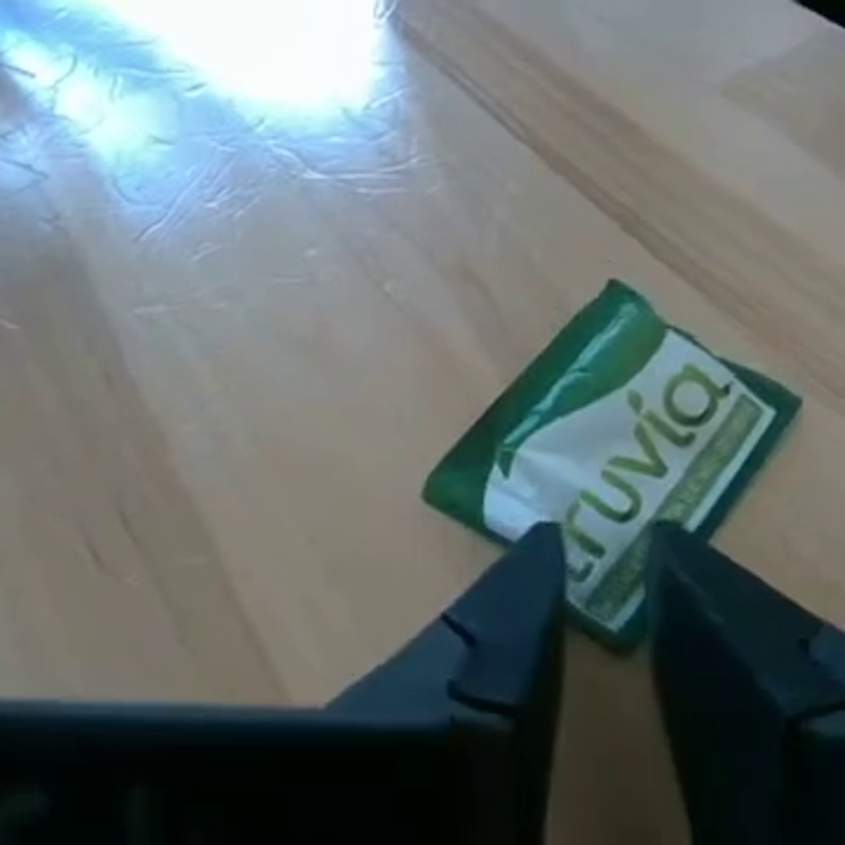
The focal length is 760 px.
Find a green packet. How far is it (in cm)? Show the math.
Pixel: (627, 437)
Edges: (509, 386), (713, 529)
Apparent size = sqrt((713 - 509)^2 + (529 - 386)^2) = 249 px
True size: about 3.9 cm
Depth = focal length * true size / apparent size = 760 * 3.9 / 249 = 11.9 cm
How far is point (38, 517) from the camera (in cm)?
11.7
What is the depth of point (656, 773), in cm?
9.3
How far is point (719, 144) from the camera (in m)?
0.16
